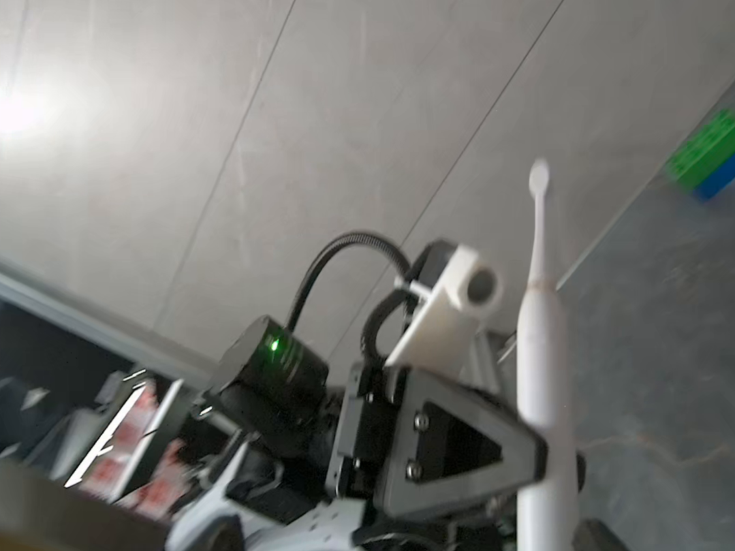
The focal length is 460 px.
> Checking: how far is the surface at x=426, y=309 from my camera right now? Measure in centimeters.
The camera is 26.1 centimeters from the surface at x=426, y=309.
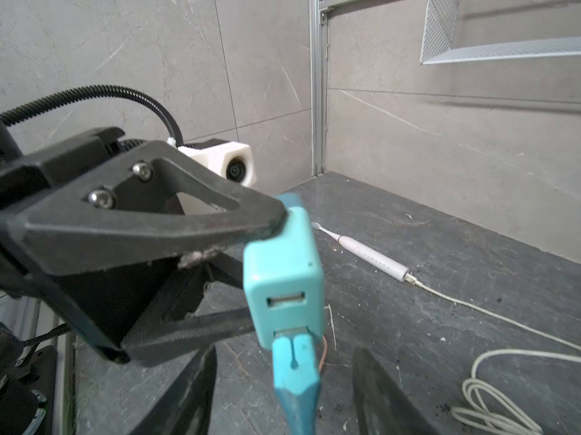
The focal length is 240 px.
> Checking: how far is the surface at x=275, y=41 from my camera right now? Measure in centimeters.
The camera is 61.3 centimeters from the surface at x=275, y=41.
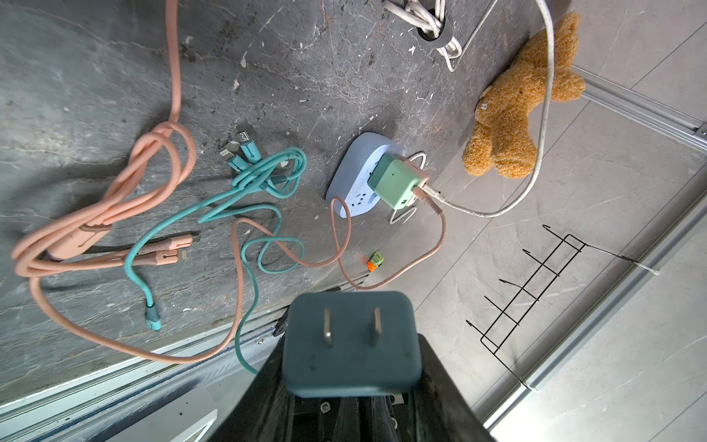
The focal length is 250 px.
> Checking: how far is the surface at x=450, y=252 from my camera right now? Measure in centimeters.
The camera is 73.0 centimeters from the surface at x=450, y=252.
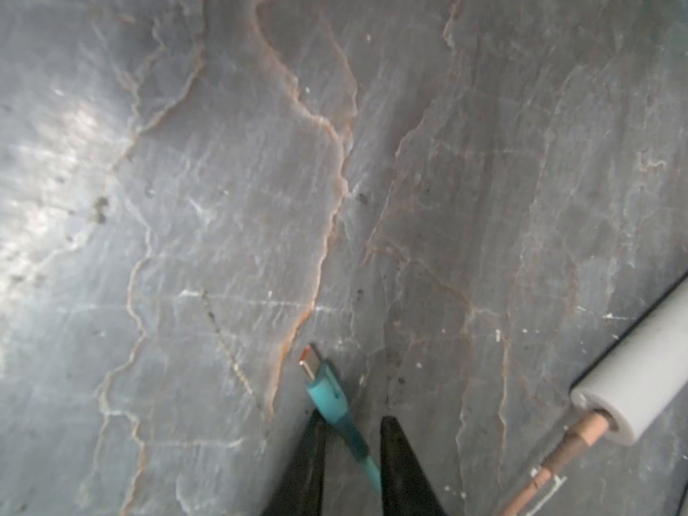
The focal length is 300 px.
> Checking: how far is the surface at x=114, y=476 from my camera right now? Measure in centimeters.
The camera is 7.7 centimeters from the surface at x=114, y=476.
